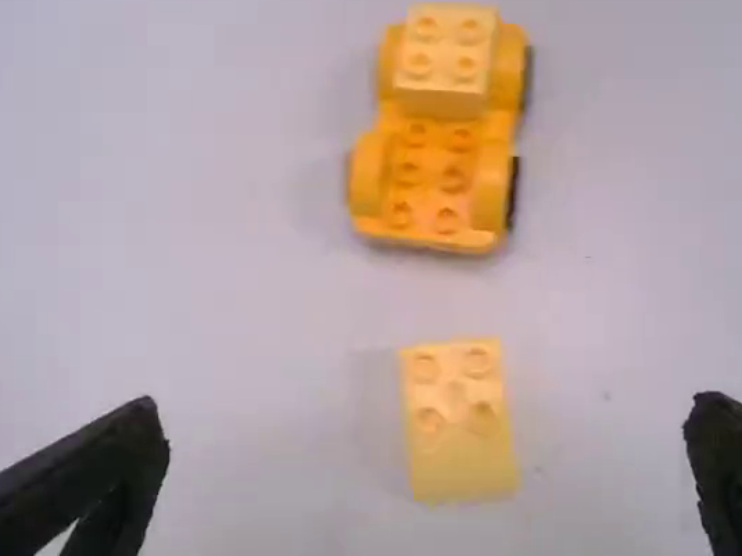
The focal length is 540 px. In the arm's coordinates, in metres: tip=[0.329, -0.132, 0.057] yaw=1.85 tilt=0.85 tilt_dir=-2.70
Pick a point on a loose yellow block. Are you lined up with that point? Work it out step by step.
Loose yellow block: at (462, 459)
Spot straight below the gripper: (472, 432)
Offset right in the picture ≈ -0.003 m
Offset up in the picture ≈ -0.008 m
Picture right, in the arm's axes = (cos(yaw), sin(yaw)) = (cos(1.85), sin(1.85)) = (-0.276, 0.961)
Picture up, in the arm's axes = (-sin(yaw), cos(yaw)) = (-0.961, -0.276)
Move = offset right * picture right + offset up * picture up = -0.003 * (-0.276, 0.961) + (-0.008) * (-0.961, -0.276) = (0.009, -0.001) m
Target = tip + move = (0.329, -0.132) + (0.009, -0.001) = (0.338, -0.133) m
Length of the move = sqrt(0.009^2 + (-0.001)^2) = 0.009 m
Lined up (within 0.02 m)? 0.009 < 0.02, so yes
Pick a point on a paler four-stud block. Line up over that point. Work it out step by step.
Paler four-stud block: at (445, 64)
Spot straight below the gripper: (472, 432)
Offset right in the picture ≈ -0.003 m
Offset up in the picture ≈ 0.118 m
Picture right, in the arm's axes = (cos(yaw), sin(yaw)) = (cos(1.85), sin(1.85)) = (-0.276, 0.961)
Picture up, in the arm's axes = (-sin(yaw), cos(yaw)) = (-0.961, -0.276)
Move = offset right * picture right + offset up * picture up = -0.003 * (-0.276, 0.961) + 0.118 * (-0.961, -0.276) = (-0.113, -0.035) m
Target = tip + move = (0.329, -0.132) + (-0.113, -0.035) = (0.216, -0.167) m
Length of the move = sqrt((-0.113)^2 + (-0.035)^2) = 0.118 m
Lined up before the move (within 0.02 m)? 0.118 >= 0.02, so no
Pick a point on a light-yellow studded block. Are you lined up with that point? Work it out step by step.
Light-yellow studded block: at (444, 93)
Spot straight below the gripper: (472, 432)
Offset right in the picture ≈ -0.004 m
Offset up in the picture ≈ 0.107 m
Picture right, in the arm's axes = (cos(yaw), sin(yaw)) = (cos(1.85), sin(1.85)) = (-0.276, 0.961)
Picture up, in the arm's axes = (-sin(yaw), cos(yaw)) = (-0.961, -0.276)
Move = offset right * picture right + offset up * picture up = -0.004 * (-0.276, 0.961) + 0.107 * (-0.961, -0.276) = (-0.102, -0.033) m
Target = tip + move = (0.329, -0.132) + (-0.102, -0.033) = (0.227, -0.165) m
Length of the move = sqrt((-0.102)^2 + (-0.033)^2) = 0.107 m
Lined up (within 0.02 m)? 0.107 >= 0.02, so no
